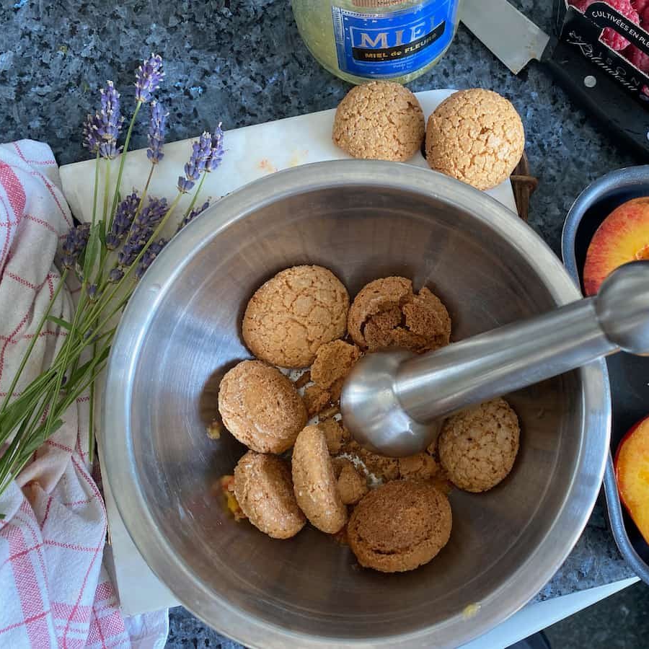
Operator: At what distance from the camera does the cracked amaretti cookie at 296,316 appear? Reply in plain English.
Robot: Somewhere near 43.6 cm.
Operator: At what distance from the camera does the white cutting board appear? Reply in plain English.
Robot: Somewhere near 46.8 cm.
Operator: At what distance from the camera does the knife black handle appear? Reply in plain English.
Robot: Somewhere near 48.2 cm.
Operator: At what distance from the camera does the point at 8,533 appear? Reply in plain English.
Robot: Somewhere near 42.8 cm.
